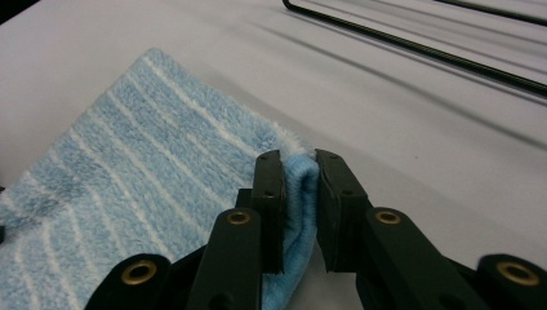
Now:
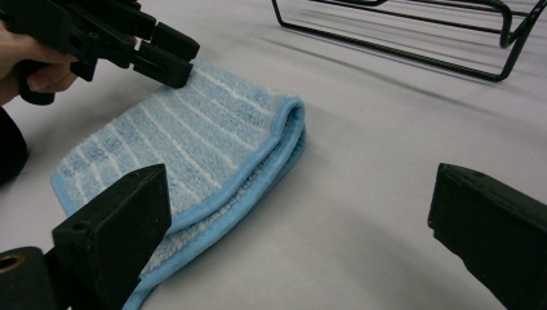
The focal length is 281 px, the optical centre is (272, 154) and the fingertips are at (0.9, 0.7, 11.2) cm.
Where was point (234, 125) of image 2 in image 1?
[226, 186]
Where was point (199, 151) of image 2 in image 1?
[172, 229]
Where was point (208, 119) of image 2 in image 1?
[184, 168]
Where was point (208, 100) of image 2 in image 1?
[180, 133]
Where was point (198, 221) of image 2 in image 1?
out of view
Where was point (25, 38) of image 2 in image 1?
out of view
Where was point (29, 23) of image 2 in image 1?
out of view
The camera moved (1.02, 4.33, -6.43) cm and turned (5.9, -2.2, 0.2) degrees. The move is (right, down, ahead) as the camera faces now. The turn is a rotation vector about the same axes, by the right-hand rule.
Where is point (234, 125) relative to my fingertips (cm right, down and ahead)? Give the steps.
Match in image 1: (226, 186)
Lens distortion: small
With the camera's turn undone = (226, 186) rotated by (-5.9, 2.2, -0.2) degrees = (236, 216)
Disparity in y = 216 - 125 = 91 px
Pixels from centre = 216 - 154 = 62 px
Depth = (focal length * move down - pixels from centre * move ahead) / disparity = (281 * 4.33 - 62 * (-6.43)) / 91 = (1216.73 - (-398.66)) / 91 = 1615.39 / 91 = 17.8 cm
Right of the camera = (x - centre x) * depth / focal length = (234 - 272) * 17.8 / 281 = -2.4 cm
Down from the camera = (y - centre y) * depth / focal length = (125 - 154) * 17.8 / 281 = -1.8 cm
Offset = (right, down, depth) - fingertips = (-2.4, -1.8, 17.8) - (0.9, 0.7, 11.2) = (-3.3, -2.5, 6.6) cm
Between the fingers? no
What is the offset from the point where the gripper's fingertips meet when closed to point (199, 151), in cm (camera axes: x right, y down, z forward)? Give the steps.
Match in image 1: (172, 229)
Lens distortion: small
With the camera's turn undone = (172, 229) rotated by (-5.9, 2.2, -0.2) degrees = (181, 260)
Disparity in y = 260 - 151 = 109 px
Pixels from centre = 260 - 154 = 106 px
Depth = (focal length * move down - pixels from centre * move ahead) / disparity = (281 * 4.33 - 106 * (-6.43)) / 109 = (1216.73 - (-681.58)) / 109 = 1898.31 / 109 = 17.4 cm
Right of the camera = (x - centre x) * depth / focal length = (199 - 272) * 17.4 / 281 = -4.5 cm
Down from the camera = (y - centre y) * depth / focal length = (151 - 154) * 17.4 / 281 = -0.2 cm
Offset = (right, down, depth) - fingertips = (-4.5, -0.2, 17.4) - (0.9, 0.7, 11.2) = (-5.4, -0.9, 6.2) cm
Between the fingers? no
